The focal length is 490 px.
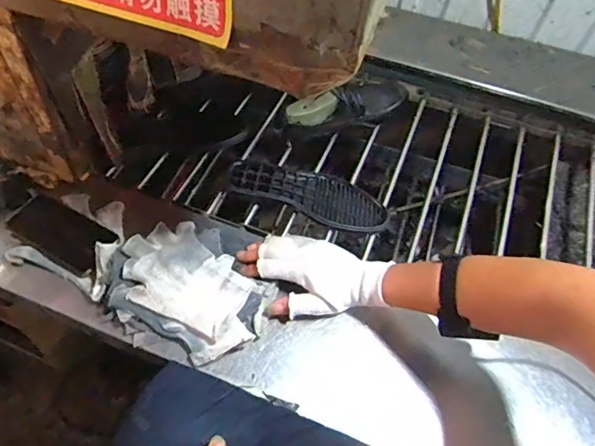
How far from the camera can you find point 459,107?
1.04m

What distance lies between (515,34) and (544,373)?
2.782ft

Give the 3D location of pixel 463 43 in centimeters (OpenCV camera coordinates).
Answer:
(37.0, -40.2, 109.8)

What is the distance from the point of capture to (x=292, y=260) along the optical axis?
26.40 inches

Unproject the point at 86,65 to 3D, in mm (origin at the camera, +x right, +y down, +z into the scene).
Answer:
(-294, -219, 654)

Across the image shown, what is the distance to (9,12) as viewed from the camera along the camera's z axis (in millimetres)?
517

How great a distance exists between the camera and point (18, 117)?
26.55 inches

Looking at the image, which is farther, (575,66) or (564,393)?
(575,66)

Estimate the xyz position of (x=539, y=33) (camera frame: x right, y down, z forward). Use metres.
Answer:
(0.566, -0.447, 1.167)

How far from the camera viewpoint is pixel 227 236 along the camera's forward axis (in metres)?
0.76

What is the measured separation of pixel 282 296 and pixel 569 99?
75.9cm

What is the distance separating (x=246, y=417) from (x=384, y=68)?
2.566ft

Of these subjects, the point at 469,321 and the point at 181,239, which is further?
the point at 181,239

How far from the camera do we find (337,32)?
402 mm

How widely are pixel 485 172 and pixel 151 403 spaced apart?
903 mm

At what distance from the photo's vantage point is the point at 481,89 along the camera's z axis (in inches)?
40.25

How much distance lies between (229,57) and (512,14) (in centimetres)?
95.9

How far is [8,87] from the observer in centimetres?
62.5

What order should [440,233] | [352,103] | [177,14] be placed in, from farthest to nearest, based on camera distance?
[440,233], [352,103], [177,14]

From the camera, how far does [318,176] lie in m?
0.86

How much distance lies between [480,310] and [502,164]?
0.66m

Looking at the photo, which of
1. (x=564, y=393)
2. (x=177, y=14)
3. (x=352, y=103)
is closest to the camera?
(x=177, y=14)

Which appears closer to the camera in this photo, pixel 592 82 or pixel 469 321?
pixel 469 321
